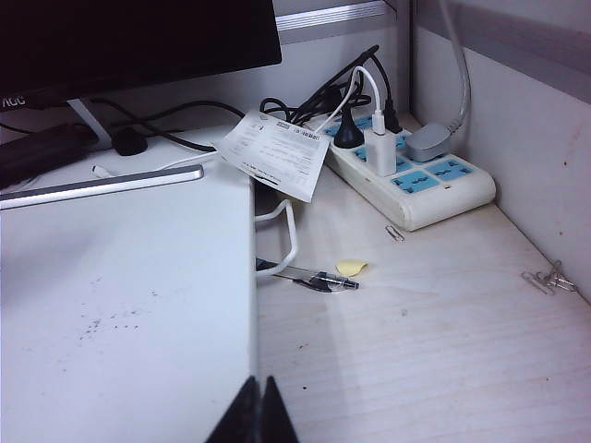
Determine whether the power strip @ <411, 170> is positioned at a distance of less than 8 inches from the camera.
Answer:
no
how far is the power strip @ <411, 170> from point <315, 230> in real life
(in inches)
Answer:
About 4.5 inches apart.
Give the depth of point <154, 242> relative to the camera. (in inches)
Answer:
Roughly 13.2 inches.
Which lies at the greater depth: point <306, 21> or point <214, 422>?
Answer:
point <306, 21>
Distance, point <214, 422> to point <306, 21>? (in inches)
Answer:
Looks like 20.3 inches.
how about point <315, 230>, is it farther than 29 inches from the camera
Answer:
no
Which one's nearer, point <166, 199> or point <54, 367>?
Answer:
Point <54, 367>, I think.
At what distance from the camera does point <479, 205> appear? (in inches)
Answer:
Roughly 16.1 inches.
